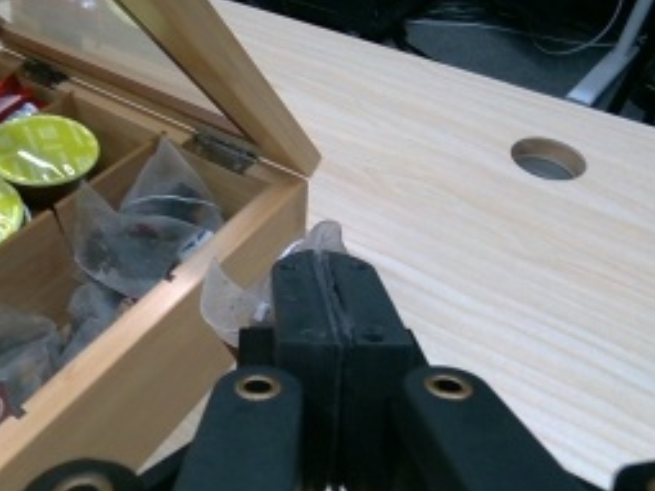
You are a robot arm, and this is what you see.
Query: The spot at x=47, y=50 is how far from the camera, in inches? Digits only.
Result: 11.5
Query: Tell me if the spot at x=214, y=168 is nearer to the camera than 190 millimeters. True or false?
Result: false
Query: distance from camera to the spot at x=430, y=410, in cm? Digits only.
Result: 6.7
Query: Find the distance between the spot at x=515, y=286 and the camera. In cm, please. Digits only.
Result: 32.0
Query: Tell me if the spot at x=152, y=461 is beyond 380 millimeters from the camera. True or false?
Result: false
